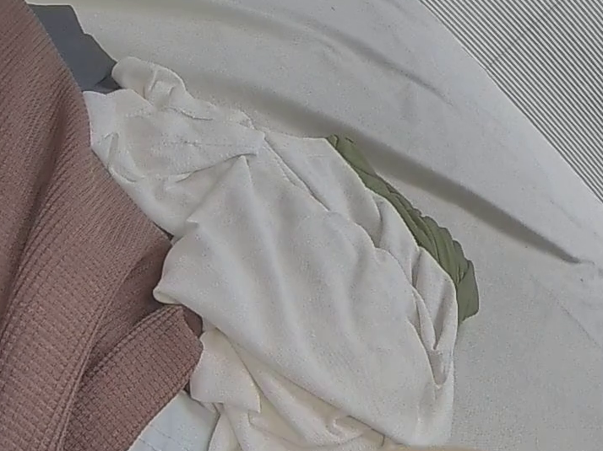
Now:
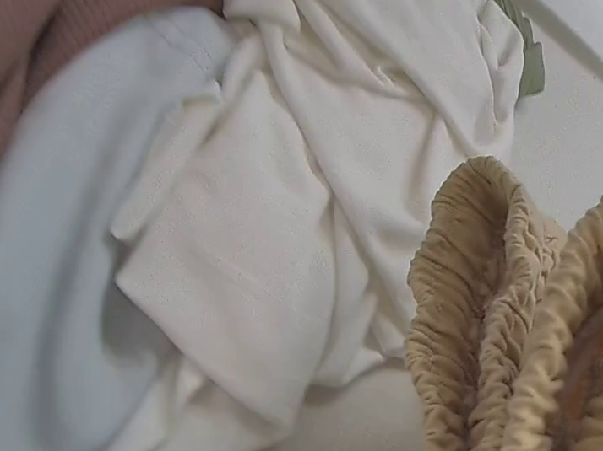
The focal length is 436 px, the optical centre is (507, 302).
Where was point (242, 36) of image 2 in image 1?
[214, 421]
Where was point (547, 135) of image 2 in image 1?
[484, 349]
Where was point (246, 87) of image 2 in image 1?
out of view
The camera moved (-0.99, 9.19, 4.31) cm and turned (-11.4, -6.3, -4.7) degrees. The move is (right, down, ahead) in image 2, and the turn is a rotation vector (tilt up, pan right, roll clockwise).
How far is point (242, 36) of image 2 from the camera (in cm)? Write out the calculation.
Match in image 1: (214, 421)
Lens distortion: too large to triangulate
Depth ≈ 11.6 cm
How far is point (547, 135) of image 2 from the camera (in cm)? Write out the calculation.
Match in image 1: (484, 349)
Lens distortion: too large to triangulate
Depth ≈ 31.1 cm
